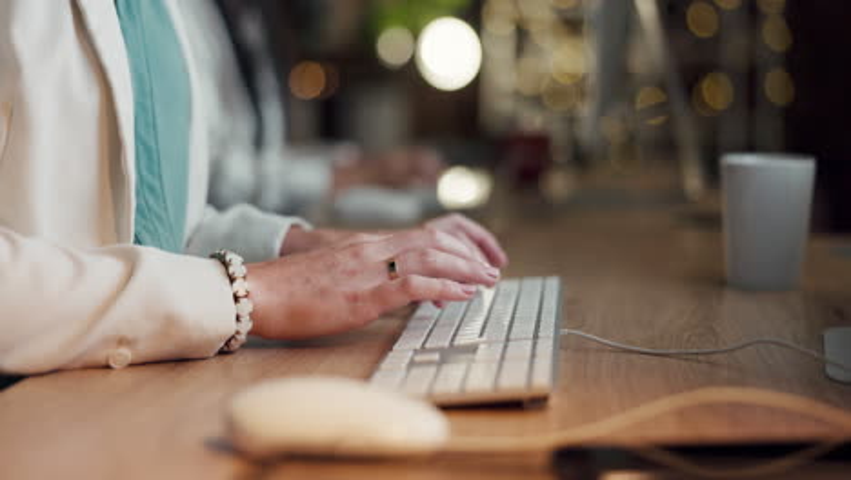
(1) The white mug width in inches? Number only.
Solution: 2.6
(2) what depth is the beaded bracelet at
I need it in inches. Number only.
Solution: 36.2
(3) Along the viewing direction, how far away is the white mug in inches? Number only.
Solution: 45.3
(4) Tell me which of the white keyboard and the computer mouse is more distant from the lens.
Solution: white keyboard
